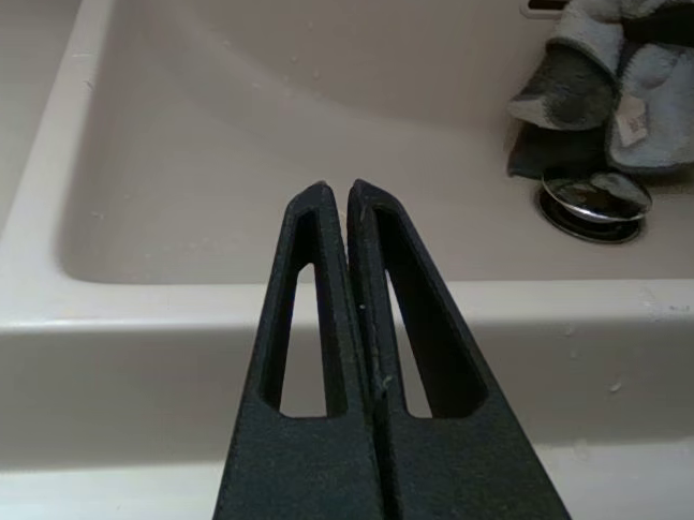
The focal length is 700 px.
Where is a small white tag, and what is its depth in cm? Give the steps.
Pixel: (633, 128)
Opposite edges: (628, 94), (633, 145)
Size in the image = sqrt((633 - 628)^2 + (145 - 94)^2) = 51 px
True size ≈ 3.1 cm
Distance from the camera = focal length * true size / size in the image = 700 * 3.1 / 51 = 42.5 cm
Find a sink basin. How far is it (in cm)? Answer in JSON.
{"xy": [308, 36], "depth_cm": 47.5}
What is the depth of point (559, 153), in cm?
46.3
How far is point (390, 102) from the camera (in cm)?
50.0
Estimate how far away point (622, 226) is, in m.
0.431
